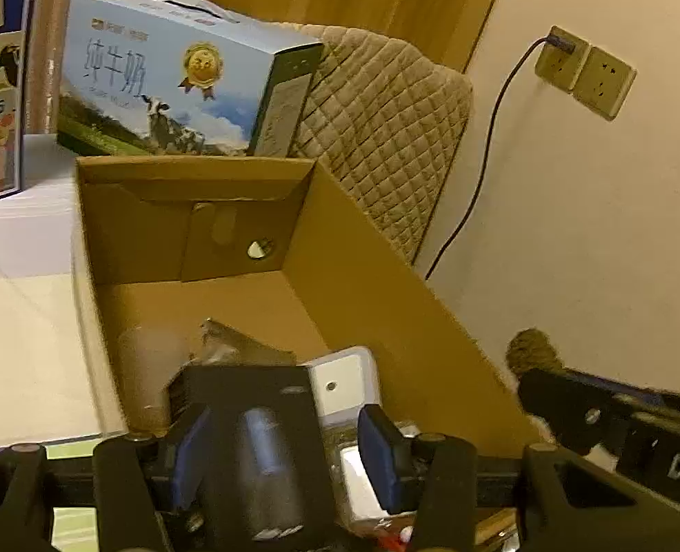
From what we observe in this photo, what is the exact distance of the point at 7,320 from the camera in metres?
0.350

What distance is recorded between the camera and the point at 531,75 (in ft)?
2.485

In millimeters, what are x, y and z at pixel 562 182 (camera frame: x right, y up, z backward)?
(348, 145, -741)

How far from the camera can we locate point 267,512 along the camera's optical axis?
22.0 centimetres

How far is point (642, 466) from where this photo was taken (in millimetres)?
125

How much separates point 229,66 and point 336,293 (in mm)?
235

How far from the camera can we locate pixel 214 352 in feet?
1.154

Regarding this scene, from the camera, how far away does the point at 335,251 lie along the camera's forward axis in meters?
0.432

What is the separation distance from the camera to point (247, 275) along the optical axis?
1.612 feet

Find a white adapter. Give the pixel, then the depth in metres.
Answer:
[343,384], 0.363 metres

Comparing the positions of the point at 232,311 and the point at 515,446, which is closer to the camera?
the point at 515,446

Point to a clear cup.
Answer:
(150, 356)

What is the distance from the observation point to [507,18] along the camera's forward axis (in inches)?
30.55

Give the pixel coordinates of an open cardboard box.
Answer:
(392, 267)

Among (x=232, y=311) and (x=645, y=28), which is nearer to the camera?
(x=232, y=311)

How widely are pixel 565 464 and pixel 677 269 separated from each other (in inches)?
25.96

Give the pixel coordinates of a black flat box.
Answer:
(261,433)

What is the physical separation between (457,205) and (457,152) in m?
0.097

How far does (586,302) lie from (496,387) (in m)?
0.513

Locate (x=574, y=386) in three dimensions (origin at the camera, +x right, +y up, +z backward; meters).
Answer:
(0.085, -0.039, -0.169)

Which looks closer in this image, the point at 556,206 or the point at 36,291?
the point at 36,291
